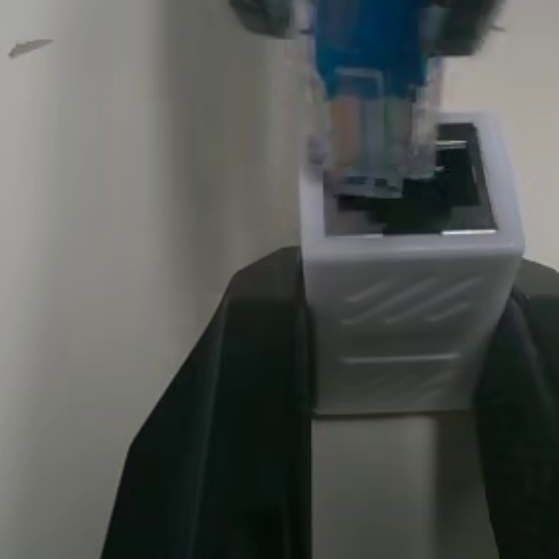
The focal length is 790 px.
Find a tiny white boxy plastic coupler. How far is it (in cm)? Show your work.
Position in the image: (411, 300)
Edges: (304, 272), (522, 257)
Span in the image = sqrt((522 - 304)^2 + (272 - 257)^2) = 219 px
Actual span ≈ 2.0 cm
Distance = focal length * actual span / span in the image = 790 * 2.0 / 219 = 7.2 cm
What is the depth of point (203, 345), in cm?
7.3
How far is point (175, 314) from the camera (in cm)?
10.4
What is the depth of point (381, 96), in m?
0.07
